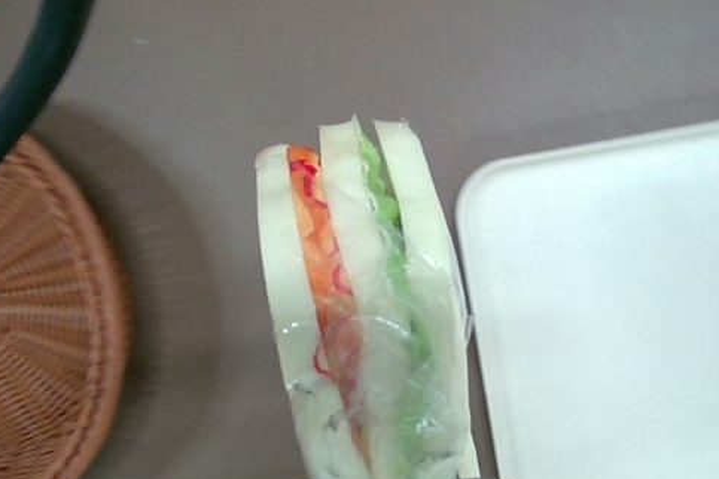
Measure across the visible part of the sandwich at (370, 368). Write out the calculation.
Actual size ≈ 3.9 cm
Edges: (285, 386), (465, 350)
Apparent size = √((465 − 285)² + (386 − 350)²) = 184 px
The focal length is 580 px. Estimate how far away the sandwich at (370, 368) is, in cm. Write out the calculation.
Distance from the camera = focal length × actual size / apparent size = 580 × 3.9 / 184 = 12.3 cm
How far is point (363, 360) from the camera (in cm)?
12.1
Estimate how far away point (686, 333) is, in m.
0.36
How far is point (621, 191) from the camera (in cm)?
35.2
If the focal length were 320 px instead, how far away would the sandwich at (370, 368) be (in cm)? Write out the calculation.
Distance from the camera = focal length × actual size / apparent size = 320 × 3.9 / 184 = 6.8 cm
